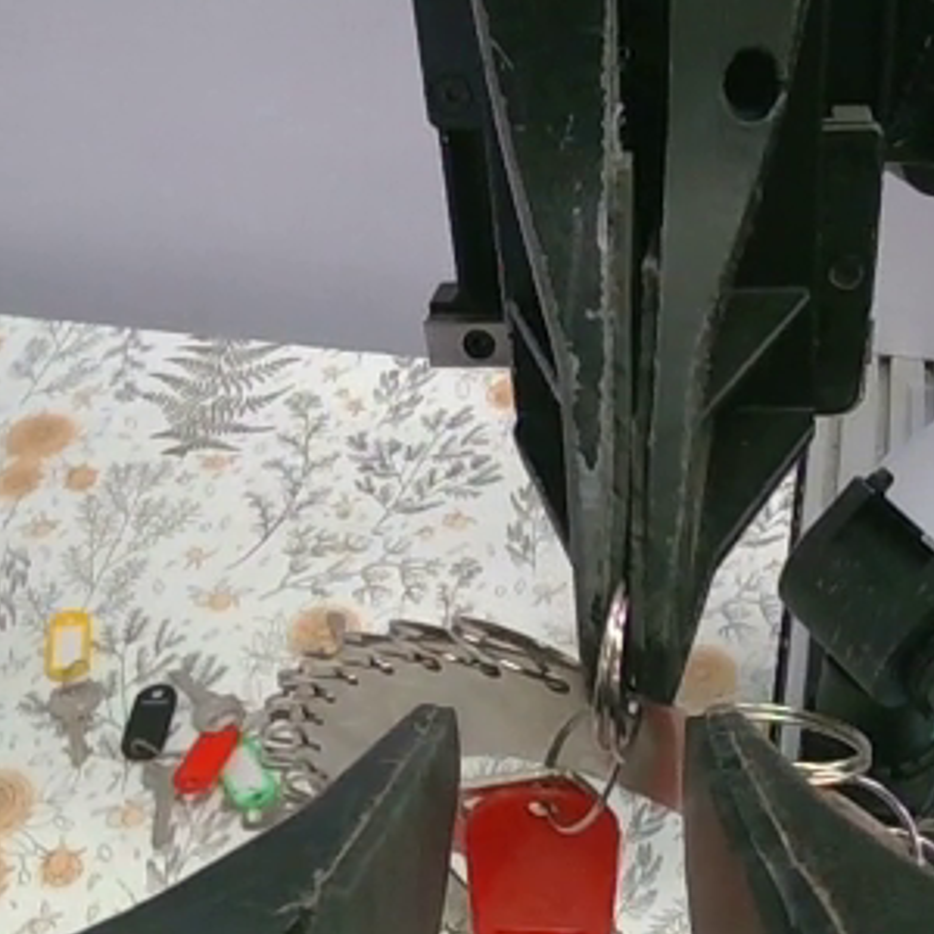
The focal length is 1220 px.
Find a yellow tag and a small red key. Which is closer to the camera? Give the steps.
Yellow tag: pixel (70, 633), depth ~ 65.7 cm
Small red key: pixel (540, 835), depth ~ 16.2 cm
Depths: 16.2 < 65.7
Answer: small red key
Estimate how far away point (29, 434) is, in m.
0.771
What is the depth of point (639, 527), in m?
0.151
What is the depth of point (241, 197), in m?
0.813
